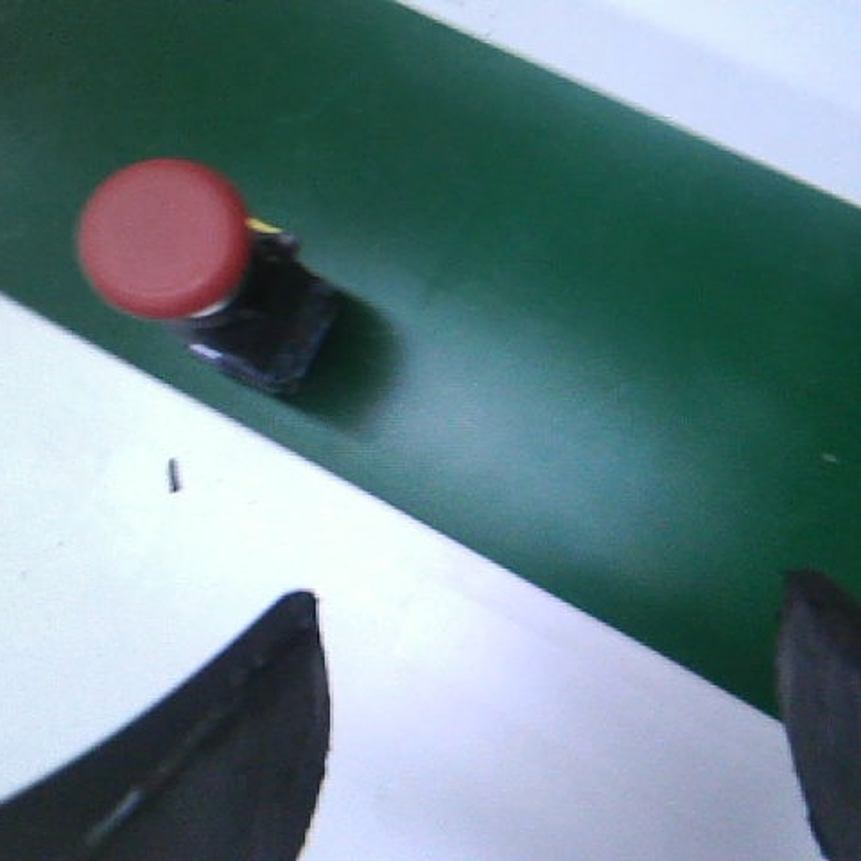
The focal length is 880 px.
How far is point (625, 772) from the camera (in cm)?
30.6
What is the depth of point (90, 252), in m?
0.183
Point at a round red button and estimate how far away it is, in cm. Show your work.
Position in the image: (164, 234)
Endpoints: (80, 249), (247, 227)
Span in pixels = √((247 − 80)² + (249 − 227)²) = 168 px
Real span ≈ 3.5 cm
Depth = focal length × real span / span in pixels = 880 × 3.5 / 168 = 18.3 cm
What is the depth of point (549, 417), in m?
0.259
